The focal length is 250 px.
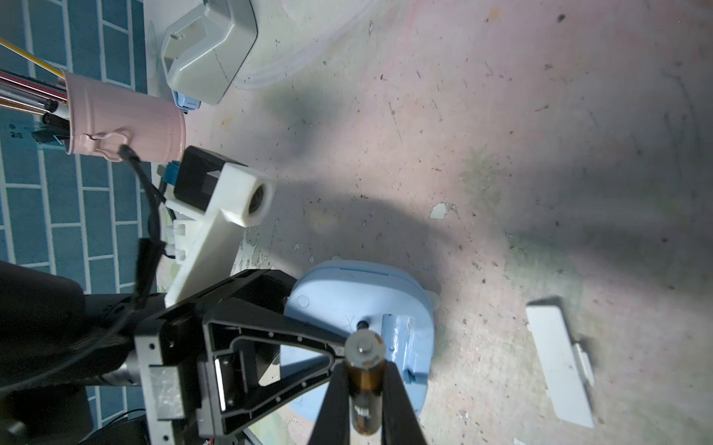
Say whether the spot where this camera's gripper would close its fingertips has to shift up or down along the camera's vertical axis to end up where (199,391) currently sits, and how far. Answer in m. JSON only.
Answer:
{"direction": "down", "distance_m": 0.025}

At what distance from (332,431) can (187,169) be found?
146 millimetres

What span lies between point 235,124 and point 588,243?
33.6 centimetres

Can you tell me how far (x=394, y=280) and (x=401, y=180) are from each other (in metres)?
0.073

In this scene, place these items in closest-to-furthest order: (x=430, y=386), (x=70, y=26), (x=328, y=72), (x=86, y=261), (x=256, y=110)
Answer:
(x=430, y=386), (x=328, y=72), (x=256, y=110), (x=70, y=26), (x=86, y=261)

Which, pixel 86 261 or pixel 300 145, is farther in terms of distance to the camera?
pixel 86 261

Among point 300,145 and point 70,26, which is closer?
point 300,145

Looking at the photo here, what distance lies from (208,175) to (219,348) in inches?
3.45

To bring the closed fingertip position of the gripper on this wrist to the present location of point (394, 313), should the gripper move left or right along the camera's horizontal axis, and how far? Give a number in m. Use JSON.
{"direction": "right", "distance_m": 0.018}

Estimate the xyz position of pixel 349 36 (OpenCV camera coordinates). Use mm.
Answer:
(-8, -141, 195)

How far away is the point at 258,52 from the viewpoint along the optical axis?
0.261 m

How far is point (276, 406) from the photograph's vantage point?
0.421 ft

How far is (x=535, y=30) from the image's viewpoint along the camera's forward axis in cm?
12.9

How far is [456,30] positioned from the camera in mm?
151

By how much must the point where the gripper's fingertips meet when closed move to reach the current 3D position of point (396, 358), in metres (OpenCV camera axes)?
(0.020, 0.016, 0.045)

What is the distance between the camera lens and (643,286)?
0.372ft

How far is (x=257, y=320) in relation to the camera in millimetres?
131

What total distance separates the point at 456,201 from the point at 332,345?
109 millimetres

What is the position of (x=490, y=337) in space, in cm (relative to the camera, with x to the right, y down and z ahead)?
(7.9, 6.1, 15.3)

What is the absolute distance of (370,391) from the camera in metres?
0.084

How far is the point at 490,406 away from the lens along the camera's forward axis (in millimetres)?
156

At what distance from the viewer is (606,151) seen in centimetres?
11.7

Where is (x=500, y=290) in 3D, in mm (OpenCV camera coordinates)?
(83, 33, 147)

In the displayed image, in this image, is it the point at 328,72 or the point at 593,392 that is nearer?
the point at 593,392

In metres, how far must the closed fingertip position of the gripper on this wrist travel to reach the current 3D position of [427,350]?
0.057

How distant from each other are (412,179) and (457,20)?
0.090 metres

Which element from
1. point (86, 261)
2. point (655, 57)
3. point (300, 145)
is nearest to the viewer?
point (655, 57)
